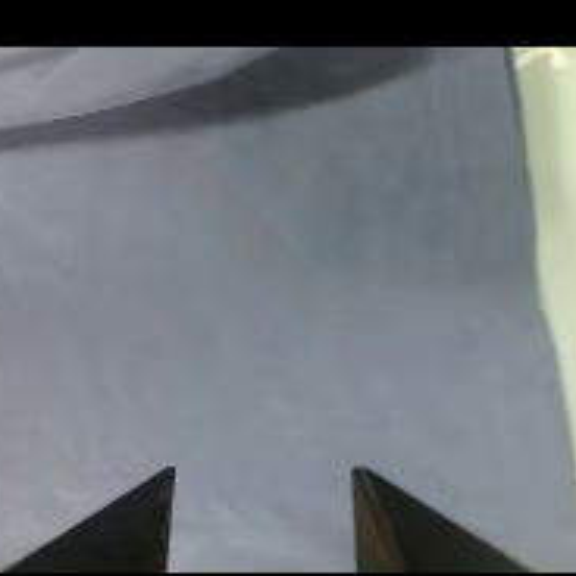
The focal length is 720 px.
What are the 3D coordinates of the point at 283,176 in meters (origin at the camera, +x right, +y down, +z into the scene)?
(-0.002, -0.036, 0.236)

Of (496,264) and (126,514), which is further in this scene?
(496,264)

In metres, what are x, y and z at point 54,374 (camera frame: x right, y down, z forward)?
(-0.109, 0.040, 0.329)

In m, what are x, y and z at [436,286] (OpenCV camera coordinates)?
(0.045, 0.000, 0.218)

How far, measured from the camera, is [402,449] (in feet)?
0.789

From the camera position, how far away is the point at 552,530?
8.64 inches

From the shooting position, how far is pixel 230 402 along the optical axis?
0.906ft

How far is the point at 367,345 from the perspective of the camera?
0.236 m

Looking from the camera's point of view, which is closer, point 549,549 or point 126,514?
point 126,514

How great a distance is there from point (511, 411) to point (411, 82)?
0.100m

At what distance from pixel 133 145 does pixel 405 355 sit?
0.125 m

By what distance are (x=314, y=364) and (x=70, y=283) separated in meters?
0.120

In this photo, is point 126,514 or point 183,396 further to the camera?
point 183,396

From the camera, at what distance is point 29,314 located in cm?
32.7

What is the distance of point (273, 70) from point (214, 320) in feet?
0.302

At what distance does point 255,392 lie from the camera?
268 mm

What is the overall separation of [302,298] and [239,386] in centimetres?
4.8

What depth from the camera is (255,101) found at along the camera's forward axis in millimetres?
234

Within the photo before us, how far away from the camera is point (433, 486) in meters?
0.238

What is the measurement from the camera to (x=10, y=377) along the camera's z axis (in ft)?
1.144

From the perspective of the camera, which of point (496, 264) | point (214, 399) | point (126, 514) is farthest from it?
point (214, 399)

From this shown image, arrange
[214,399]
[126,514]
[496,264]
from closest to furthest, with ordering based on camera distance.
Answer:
[126,514] → [496,264] → [214,399]

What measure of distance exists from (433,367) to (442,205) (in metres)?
0.051
